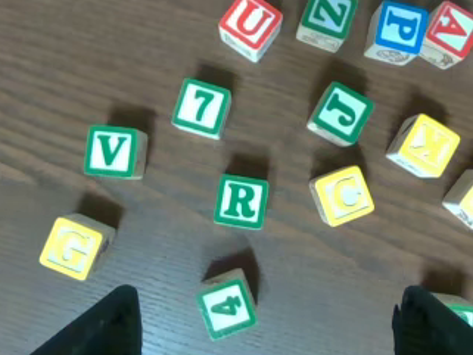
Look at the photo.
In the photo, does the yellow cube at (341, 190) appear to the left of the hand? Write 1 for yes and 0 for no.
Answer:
0
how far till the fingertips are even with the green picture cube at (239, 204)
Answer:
0.173 metres
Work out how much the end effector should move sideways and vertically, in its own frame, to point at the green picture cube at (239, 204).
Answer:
0.015 metres left, then 0.087 metres down
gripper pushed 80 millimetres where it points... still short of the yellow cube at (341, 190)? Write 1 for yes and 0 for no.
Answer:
1
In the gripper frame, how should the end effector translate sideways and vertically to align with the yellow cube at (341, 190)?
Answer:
0.047 metres right, then 0.081 metres down
